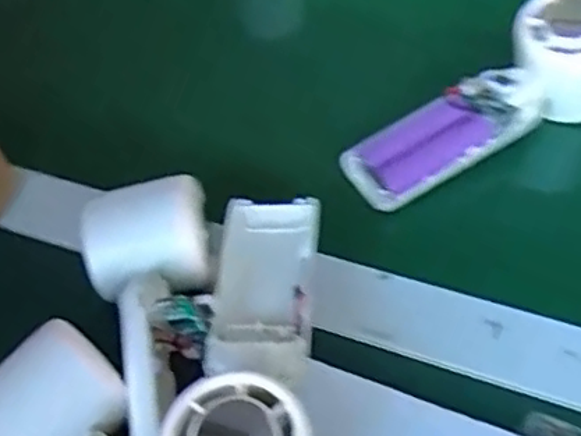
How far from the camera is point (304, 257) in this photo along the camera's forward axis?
0.365 meters

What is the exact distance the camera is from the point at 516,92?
431 millimetres

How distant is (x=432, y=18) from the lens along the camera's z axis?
0.857 metres

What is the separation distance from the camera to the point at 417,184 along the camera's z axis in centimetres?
42.3

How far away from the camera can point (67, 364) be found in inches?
13.09

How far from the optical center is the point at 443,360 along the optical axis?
0.362 metres

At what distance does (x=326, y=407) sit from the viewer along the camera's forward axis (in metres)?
0.331

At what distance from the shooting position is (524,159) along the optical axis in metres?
0.465

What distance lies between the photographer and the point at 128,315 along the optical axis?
0.340 metres
